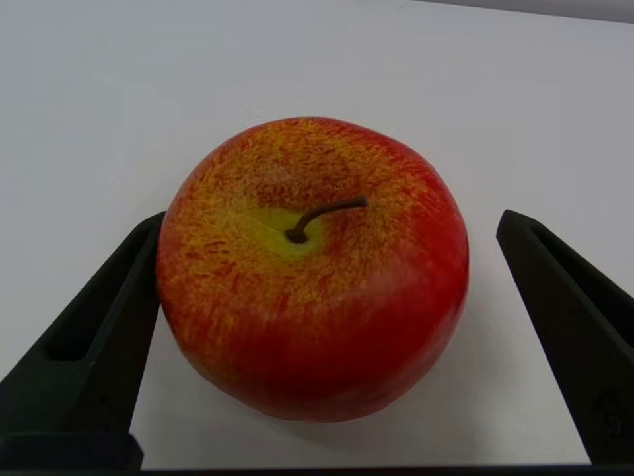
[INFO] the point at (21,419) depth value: 2.4 inches
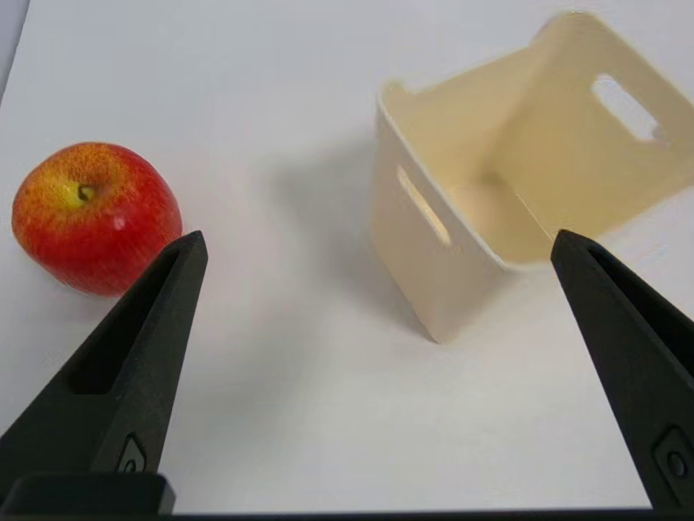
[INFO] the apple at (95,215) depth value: 8.9 inches
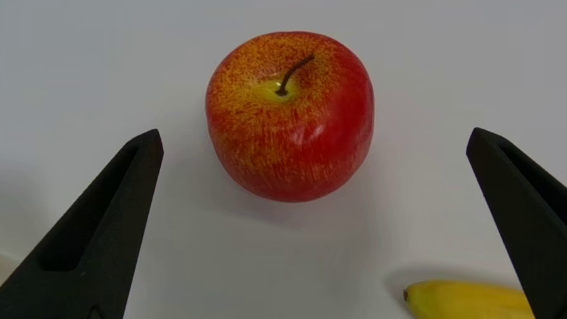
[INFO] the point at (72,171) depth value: 9.6 inches
